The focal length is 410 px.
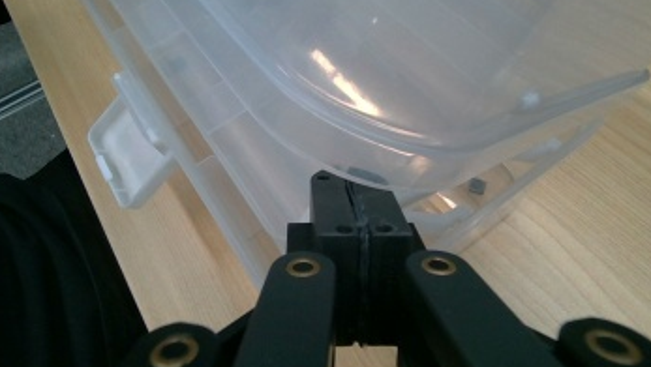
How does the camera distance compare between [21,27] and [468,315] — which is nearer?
[468,315]

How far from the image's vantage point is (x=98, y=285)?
29.1cm

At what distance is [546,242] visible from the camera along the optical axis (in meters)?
0.267

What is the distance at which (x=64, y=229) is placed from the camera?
32.0cm

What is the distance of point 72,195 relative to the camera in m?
0.359

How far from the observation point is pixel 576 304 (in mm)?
249

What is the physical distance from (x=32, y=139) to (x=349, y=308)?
4.498 feet

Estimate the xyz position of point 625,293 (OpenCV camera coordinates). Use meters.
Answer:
(0.178, 0.065, 0.250)

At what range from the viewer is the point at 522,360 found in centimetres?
5.4

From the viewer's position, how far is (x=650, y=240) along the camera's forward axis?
0.262m

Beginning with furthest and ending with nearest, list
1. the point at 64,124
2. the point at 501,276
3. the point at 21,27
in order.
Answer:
the point at 21,27, the point at 64,124, the point at 501,276

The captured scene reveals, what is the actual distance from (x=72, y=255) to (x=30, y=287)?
0.118ft

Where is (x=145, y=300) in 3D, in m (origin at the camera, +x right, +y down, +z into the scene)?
(-0.121, 0.079, 0.272)

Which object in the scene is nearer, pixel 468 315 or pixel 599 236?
pixel 468 315

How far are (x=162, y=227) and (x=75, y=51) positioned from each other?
230mm

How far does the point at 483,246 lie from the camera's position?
0.268 m

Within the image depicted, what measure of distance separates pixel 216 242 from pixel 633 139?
0.996 ft

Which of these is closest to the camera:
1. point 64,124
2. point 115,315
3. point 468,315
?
point 468,315

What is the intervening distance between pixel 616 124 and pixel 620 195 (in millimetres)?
59

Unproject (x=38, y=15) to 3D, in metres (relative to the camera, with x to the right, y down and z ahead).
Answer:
(-0.310, -0.182, 0.421)

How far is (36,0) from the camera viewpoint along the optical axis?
1.416 ft

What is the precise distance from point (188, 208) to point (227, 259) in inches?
2.06

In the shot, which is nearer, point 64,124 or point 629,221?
point 629,221
